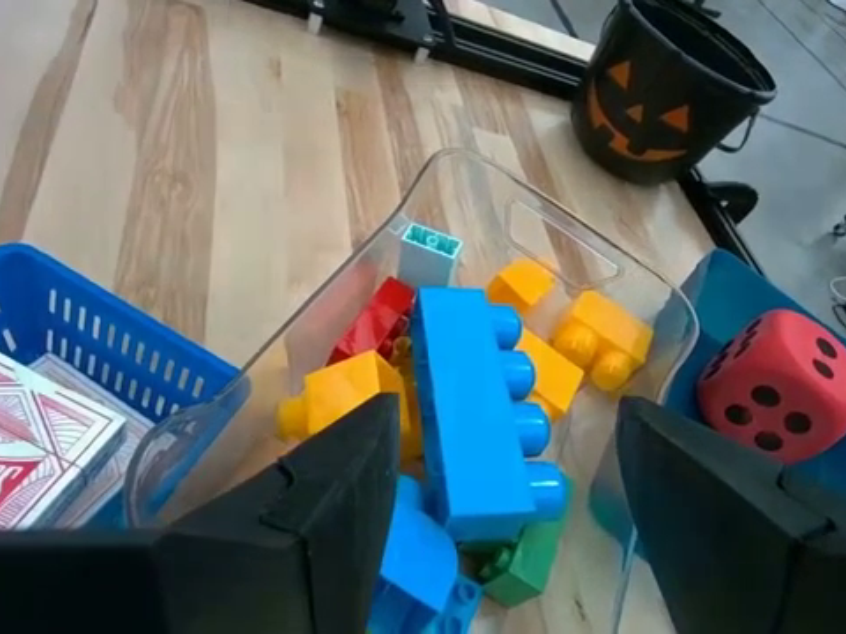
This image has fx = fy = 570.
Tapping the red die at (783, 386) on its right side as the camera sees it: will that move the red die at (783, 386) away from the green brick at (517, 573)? No
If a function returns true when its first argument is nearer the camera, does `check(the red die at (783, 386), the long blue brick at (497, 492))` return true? No
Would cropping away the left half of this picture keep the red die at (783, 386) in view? Yes
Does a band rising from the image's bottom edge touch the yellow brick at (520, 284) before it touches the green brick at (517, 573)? No
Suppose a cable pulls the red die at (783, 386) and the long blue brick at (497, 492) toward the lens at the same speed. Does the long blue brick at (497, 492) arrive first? Yes
